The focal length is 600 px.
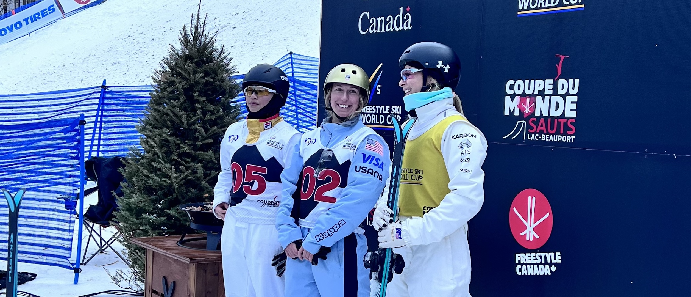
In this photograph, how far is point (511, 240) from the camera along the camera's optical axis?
3.79m

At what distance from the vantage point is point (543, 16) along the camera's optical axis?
3.65 meters

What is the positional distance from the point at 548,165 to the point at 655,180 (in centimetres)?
61

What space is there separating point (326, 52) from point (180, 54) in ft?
5.19

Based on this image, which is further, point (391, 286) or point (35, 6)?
point (35, 6)

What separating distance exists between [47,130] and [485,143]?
5.57 m

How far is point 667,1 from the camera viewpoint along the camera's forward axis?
315cm

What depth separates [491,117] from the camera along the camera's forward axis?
3.88m

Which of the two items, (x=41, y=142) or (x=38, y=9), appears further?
(x=38, y=9)

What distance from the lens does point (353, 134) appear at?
344 centimetres

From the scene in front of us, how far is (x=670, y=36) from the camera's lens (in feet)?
10.3

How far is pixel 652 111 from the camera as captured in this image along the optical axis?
3.18 m

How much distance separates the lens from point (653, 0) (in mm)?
3203

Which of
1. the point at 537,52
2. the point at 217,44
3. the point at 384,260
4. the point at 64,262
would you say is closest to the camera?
the point at 384,260

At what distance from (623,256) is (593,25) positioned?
1.32 meters

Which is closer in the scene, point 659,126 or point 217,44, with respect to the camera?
point 659,126

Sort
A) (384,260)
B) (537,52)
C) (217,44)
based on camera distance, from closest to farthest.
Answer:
(384,260)
(537,52)
(217,44)

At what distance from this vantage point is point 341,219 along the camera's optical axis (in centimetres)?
322

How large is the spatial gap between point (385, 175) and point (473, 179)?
0.75 metres

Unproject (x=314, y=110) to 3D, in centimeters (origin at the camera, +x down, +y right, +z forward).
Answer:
(-56, -47, 884)

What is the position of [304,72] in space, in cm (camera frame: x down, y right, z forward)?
(-120, -65, 944)

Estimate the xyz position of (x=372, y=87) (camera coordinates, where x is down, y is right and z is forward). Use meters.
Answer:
(-0.49, 0.21, 4.76)

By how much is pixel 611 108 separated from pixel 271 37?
86.4ft
